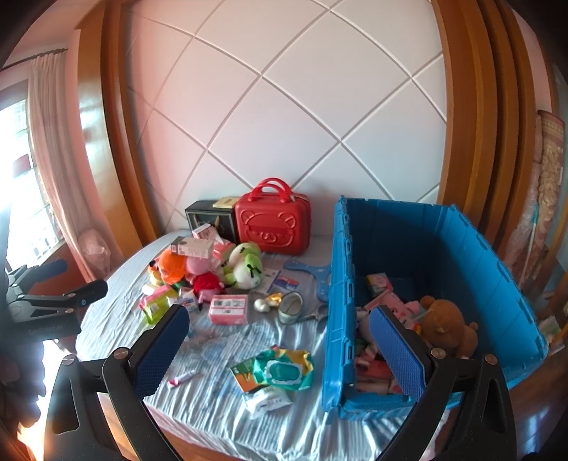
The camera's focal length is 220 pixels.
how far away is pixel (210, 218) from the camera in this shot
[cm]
Approximately 88.2 cm
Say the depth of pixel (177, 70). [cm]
Approximately 65.2 cm
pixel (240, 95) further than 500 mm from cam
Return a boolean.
True
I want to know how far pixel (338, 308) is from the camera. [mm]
Approximately 321 mm
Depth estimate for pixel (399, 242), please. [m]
Approximately 0.630 m
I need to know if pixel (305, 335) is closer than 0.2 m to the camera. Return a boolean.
False
